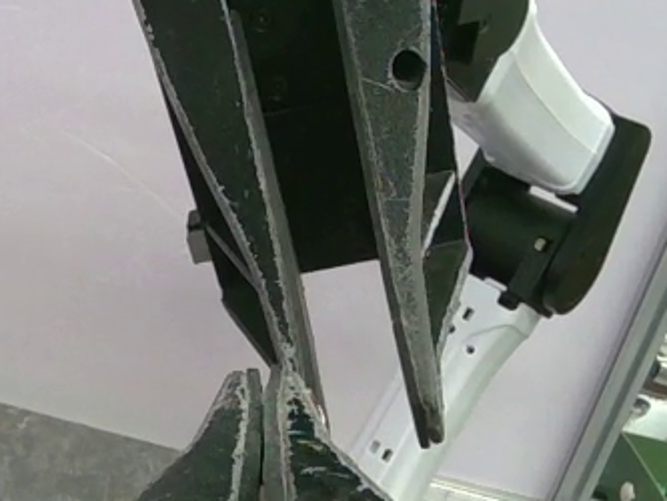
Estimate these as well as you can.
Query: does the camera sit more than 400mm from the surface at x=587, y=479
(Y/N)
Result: Y.
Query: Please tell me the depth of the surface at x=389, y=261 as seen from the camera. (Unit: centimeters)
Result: The depth is 18.8cm.
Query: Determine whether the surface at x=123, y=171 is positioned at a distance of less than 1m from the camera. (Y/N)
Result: Y.
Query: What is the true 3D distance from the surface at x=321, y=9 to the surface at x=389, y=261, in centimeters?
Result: I'd say 6.5cm.
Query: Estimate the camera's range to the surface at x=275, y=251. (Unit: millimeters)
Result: I'd say 192mm.
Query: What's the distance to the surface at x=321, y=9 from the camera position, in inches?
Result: The camera is 8.2in from the surface at x=321, y=9.
